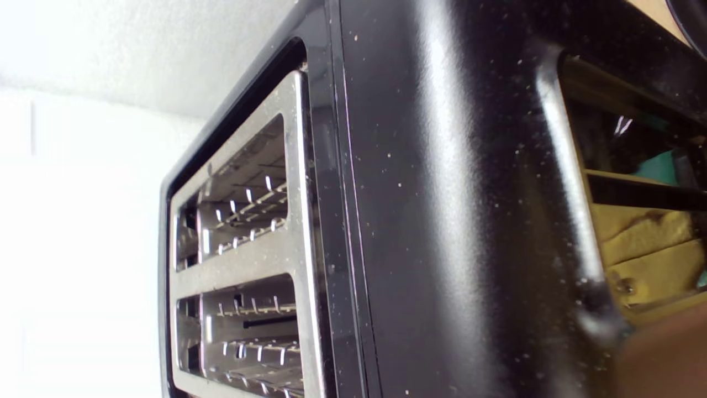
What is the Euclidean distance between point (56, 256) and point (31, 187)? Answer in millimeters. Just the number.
66
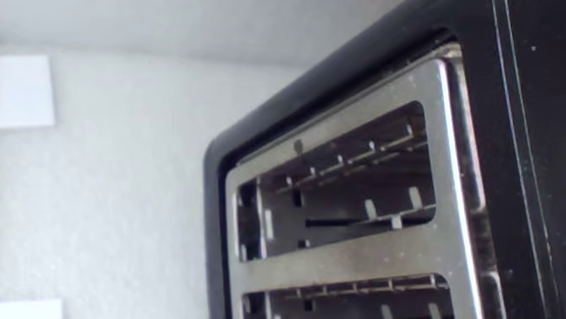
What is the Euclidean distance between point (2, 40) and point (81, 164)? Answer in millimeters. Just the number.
120
